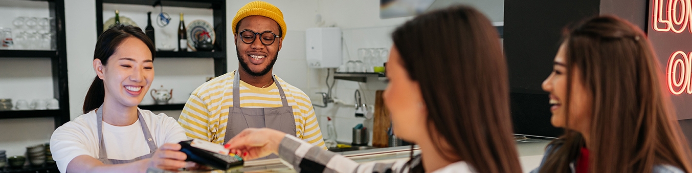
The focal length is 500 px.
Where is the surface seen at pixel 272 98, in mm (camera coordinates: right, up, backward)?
(-318, -52, -2165)

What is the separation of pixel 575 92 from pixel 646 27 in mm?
1491

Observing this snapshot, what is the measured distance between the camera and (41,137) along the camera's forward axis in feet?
12.7

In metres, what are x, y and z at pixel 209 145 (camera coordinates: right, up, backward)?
(-0.31, -0.13, -1.14)

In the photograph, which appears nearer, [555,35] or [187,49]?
[555,35]

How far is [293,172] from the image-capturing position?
1.25 m

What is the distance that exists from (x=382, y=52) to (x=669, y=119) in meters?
3.18

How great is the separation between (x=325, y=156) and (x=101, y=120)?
35.0 inches

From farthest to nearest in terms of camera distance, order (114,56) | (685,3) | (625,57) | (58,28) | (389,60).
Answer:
(58,28) → (685,3) → (114,56) → (625,57) → (389,60)

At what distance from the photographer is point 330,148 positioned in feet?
14.4

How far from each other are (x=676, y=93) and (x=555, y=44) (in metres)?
0.68

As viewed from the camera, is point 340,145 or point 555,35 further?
point 340,145

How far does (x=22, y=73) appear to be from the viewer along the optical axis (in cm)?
376

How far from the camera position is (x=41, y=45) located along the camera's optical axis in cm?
364

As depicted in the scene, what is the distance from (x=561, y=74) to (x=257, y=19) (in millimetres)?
1276

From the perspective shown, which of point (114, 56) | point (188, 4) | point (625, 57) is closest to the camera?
point (625, 57)

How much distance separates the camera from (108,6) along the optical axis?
160 inches

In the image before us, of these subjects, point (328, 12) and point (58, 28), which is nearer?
point (58, 28)

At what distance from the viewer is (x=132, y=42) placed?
1618mm

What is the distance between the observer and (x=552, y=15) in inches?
90.7

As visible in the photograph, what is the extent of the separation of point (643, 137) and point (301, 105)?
1.42 m

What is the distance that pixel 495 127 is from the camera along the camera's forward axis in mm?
751

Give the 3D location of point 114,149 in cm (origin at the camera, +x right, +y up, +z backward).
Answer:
(-76, -20, -163)
